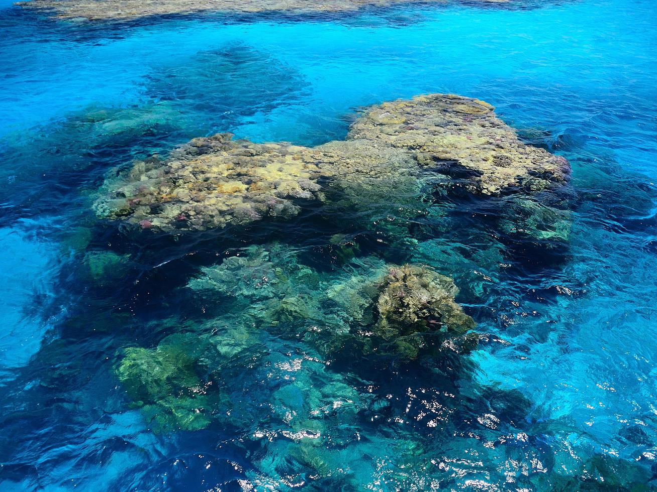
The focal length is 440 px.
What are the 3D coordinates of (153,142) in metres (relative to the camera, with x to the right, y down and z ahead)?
(-3.04, -1.80, 7.56)

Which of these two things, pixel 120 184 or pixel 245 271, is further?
pixel 120 184

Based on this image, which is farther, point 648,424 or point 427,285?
point 427,285

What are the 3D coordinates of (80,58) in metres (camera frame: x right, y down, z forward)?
(-6.36, -4.80, 11.10)

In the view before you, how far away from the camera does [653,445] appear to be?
3.56 metres

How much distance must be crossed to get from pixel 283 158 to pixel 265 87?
3987 mm

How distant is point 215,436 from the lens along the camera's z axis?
11.5 ft

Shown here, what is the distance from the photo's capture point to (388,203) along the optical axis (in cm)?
604

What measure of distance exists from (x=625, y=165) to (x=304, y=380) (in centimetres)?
673

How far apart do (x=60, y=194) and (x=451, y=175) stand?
5692 millimetres

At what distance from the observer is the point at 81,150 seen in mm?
7263

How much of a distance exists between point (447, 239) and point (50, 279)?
15.3 feet

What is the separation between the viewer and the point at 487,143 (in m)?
7.40

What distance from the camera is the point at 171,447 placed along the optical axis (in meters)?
3.44

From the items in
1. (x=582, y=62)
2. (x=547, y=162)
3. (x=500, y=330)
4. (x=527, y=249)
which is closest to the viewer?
(x=500, y=330)

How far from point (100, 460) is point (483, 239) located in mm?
4599

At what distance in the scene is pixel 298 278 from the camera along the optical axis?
4.88 m

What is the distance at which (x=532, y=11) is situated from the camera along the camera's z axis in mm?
16043

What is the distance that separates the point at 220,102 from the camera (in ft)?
30.1

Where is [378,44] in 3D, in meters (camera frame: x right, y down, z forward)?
(1.43, -5.80, 12.74)

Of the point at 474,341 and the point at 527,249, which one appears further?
the point at 527,249

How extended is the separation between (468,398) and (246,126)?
6.36 m

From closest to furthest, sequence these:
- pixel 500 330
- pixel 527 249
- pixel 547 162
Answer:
pixel 500 330, pixel 527 249, pixel 547 162
